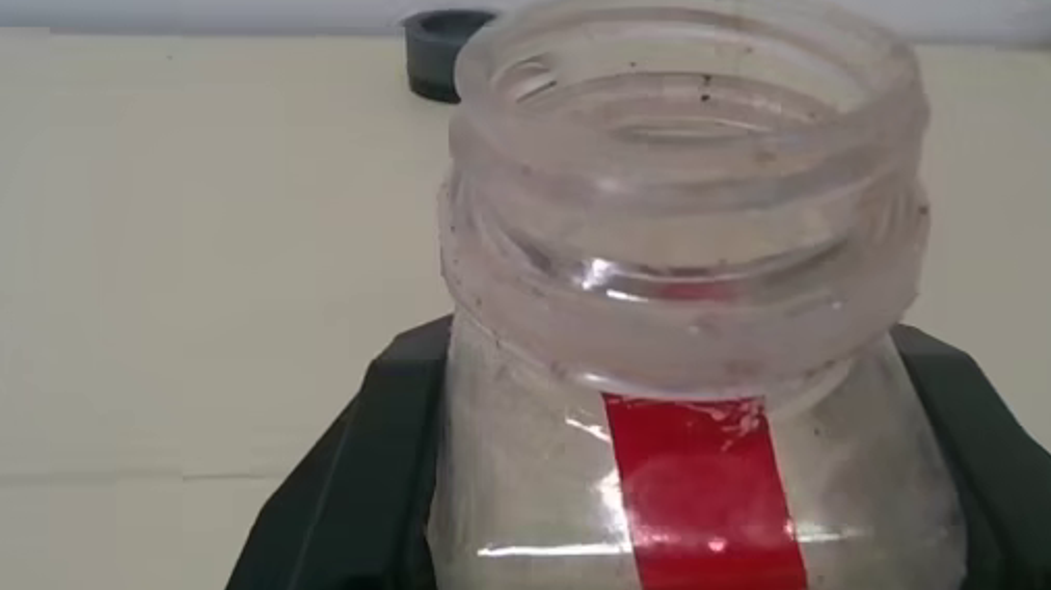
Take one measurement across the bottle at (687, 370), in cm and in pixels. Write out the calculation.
Real size ~ 4.1 cm
Endpoints: (447, 370), (902, 370)
Size in the image = 902 - 447 = 455 px
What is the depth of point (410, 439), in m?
0.070
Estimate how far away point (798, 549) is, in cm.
6.1
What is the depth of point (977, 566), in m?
0.062
